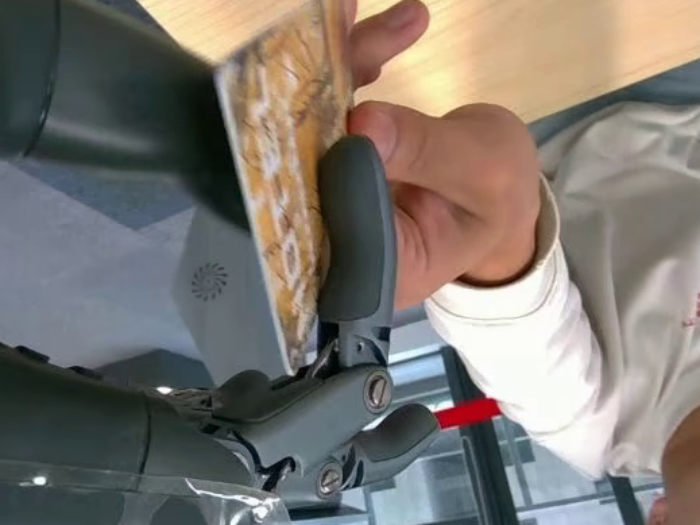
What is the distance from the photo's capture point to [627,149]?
24.02 inches

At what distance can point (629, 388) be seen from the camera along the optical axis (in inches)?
21.31

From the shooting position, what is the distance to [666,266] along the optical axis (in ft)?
1.796

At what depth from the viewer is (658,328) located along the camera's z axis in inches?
21.23
